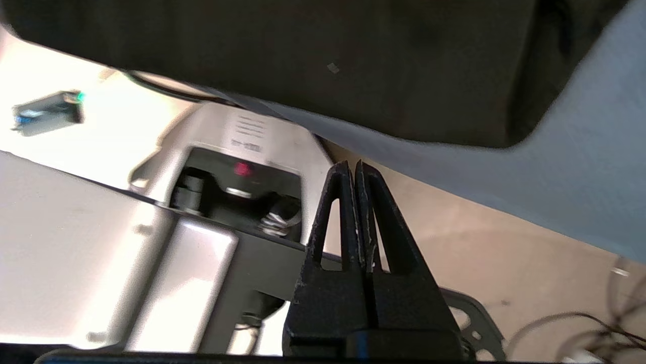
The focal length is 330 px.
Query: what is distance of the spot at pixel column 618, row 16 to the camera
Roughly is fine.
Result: 20 cm
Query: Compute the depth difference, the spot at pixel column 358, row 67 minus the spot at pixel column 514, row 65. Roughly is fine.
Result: 6 cm
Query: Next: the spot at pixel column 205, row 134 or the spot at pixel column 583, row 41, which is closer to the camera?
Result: the spot at pixel column 583, row 41
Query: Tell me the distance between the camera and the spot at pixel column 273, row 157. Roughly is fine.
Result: 64 cm
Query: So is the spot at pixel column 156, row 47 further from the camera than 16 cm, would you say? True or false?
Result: true
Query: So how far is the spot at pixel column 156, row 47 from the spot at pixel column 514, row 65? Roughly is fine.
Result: 32 cm
